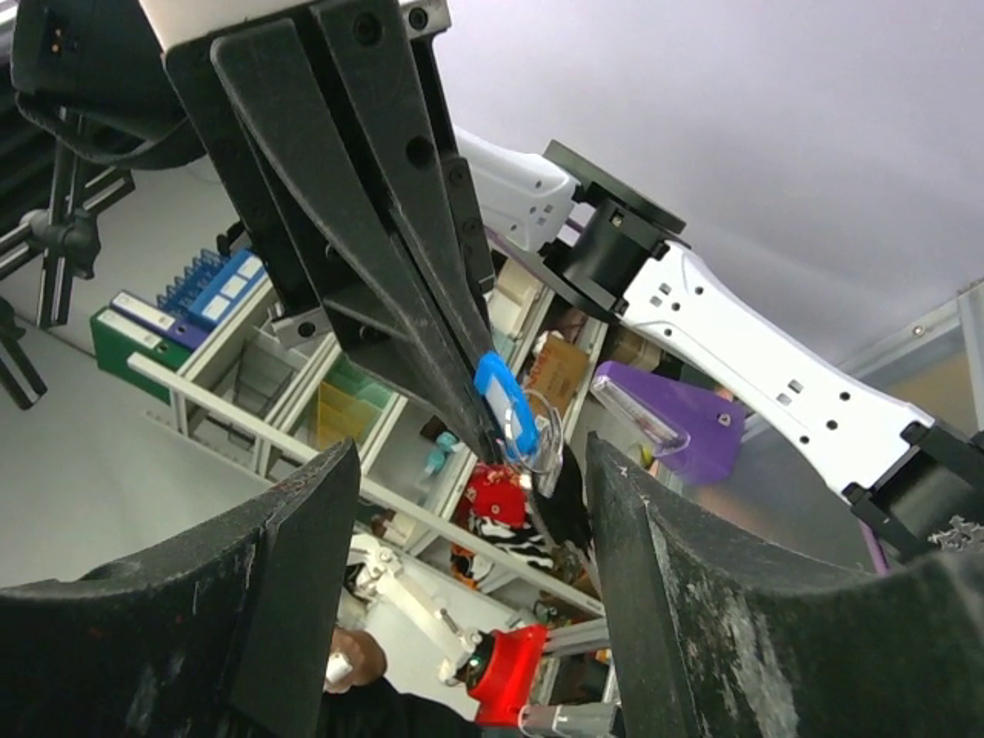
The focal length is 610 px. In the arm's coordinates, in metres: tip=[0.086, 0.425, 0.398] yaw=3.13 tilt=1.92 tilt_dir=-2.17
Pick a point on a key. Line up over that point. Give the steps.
Key: at (506, 397)
Where the gripper would land: (490, 463)
Offset right in the image: about 0.017 m
Offset up in the image: about -0.002 m
Image right, in the arm's axes = (cos(yaw), sin(yaw)) = (cos(3.13), sin(3.13)) = (-1.000, 0.012)
Image up, in the arm's axes = (-sin(yaw), cos(yaw)) = (-0.012, -1.000)
Move = offset right * image right + offset up * image up = 0.017 * (-1.000, 0.012) + (-0.002) * (-0.012, -1.000) = (-0.017, 0.002) m
Goal = tip + move = (0.086, 0.425) + (-0.017, 0.002) = (0.069, 0.427) m
Length of the move = sqrt((-0.017)^2 + 0.002^2) = 0.017 m
Lined up already (within 0.02 m)? 0.017 < 0.02, so yes
